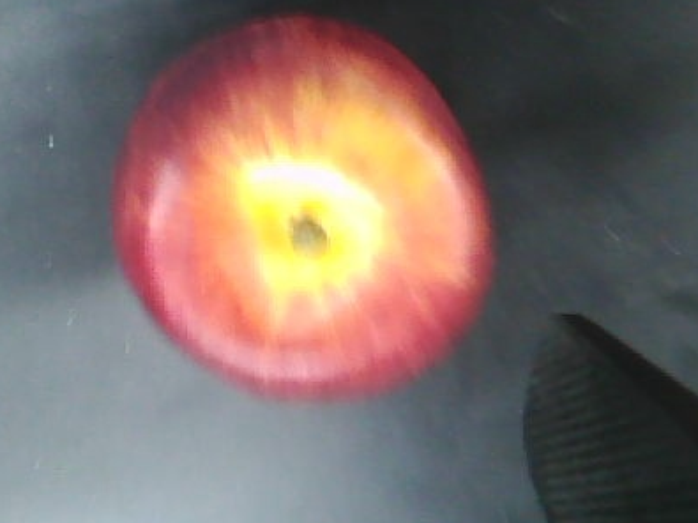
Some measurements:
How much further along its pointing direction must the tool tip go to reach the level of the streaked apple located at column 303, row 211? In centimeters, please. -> 4.5 cm.
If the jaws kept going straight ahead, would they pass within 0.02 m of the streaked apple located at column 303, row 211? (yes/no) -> Yes.
